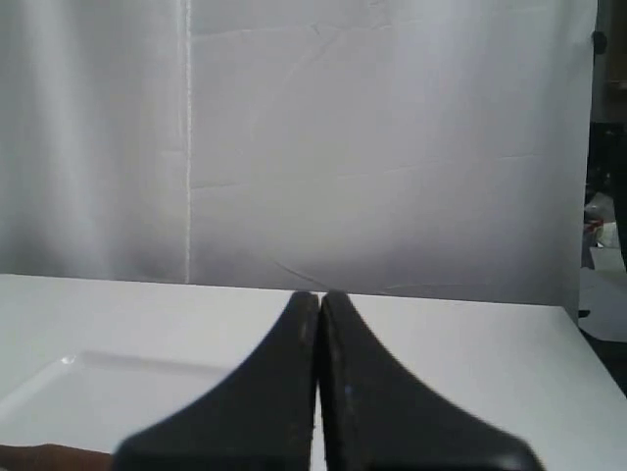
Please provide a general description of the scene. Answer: A white work surface extends towards a pale grey sheet hanging behind it. A shallow white tray-like item and part of a brown object are visible at the lower left, while dark gripper fingers appear at the bottom centre. A dark, cluttered area can be seen beyond the sheet at the right edge.
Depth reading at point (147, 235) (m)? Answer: About 0.89 m from the camera.
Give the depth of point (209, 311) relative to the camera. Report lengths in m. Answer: About 0.68 m from the camera.
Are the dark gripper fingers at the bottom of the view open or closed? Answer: Closed, or very nearly so
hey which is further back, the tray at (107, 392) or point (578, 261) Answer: It would be point (578, 261).
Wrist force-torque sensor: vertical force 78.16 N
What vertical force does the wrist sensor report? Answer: 78.16 N
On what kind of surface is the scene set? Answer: A plain white tabletop
